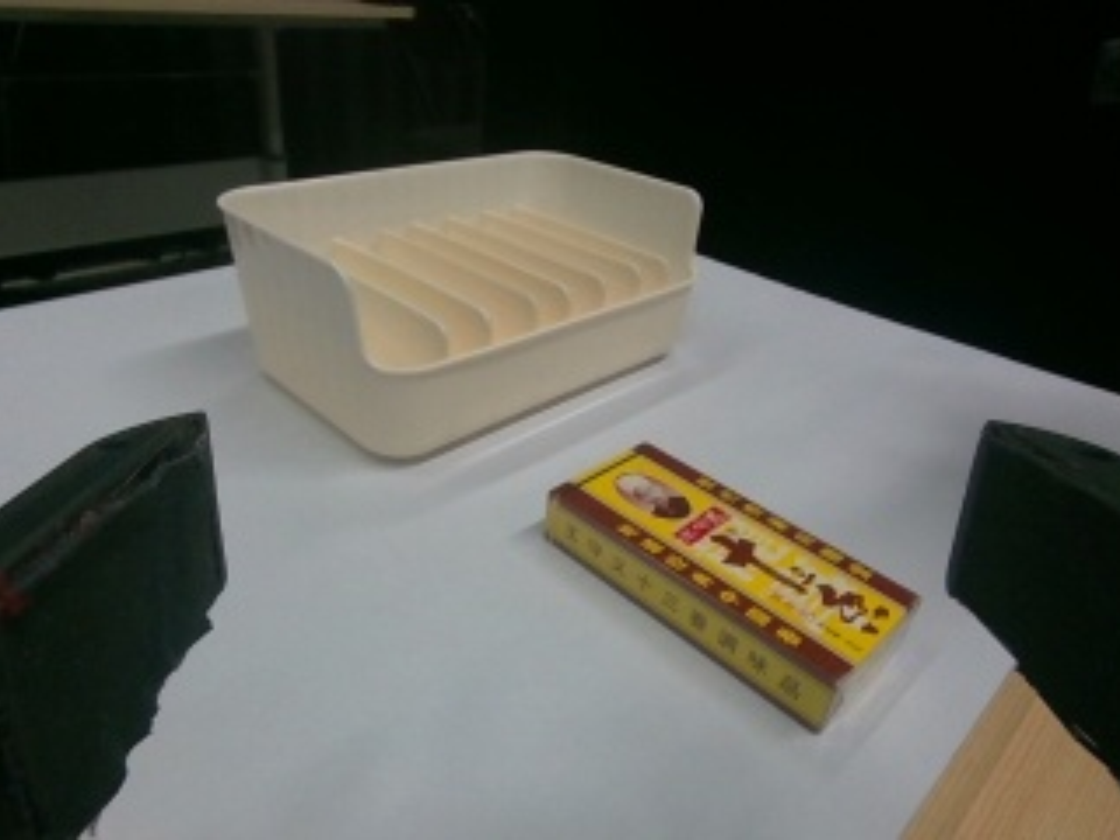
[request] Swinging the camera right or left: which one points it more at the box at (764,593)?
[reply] Right.
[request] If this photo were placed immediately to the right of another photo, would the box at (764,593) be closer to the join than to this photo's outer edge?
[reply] No.
